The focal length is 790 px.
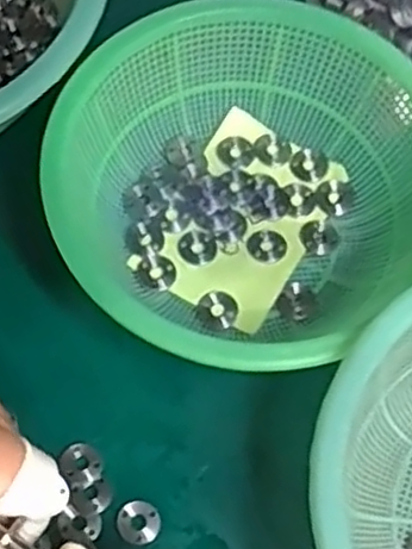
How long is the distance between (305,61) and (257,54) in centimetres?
2.1

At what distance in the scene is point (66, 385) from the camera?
32.6 cm

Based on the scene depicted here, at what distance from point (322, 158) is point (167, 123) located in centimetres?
7.4

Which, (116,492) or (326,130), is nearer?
(116,492)

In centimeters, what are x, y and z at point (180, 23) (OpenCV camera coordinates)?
(-1.1, -10.4, 34.9)

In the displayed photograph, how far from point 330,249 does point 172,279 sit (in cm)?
7.4

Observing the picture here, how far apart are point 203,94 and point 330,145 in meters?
0.063

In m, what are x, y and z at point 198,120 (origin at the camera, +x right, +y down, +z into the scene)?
(-0.004, -0.071, 0.384)

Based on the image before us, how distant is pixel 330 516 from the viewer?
0.843 feet

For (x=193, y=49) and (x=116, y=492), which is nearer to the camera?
(x=116, y=492)

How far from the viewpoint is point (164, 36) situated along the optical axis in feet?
1.144

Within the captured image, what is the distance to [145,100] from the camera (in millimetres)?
365

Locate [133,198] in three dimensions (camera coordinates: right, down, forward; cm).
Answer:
(-3.3, -3.3, 36.2)

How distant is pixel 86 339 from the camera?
331 millimetres

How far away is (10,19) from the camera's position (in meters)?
0.393

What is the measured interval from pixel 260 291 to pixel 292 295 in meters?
0.014

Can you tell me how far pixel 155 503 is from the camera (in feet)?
1.004

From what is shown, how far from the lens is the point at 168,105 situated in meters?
0.374

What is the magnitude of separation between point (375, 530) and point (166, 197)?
0.172 meters

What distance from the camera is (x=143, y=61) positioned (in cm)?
35.2
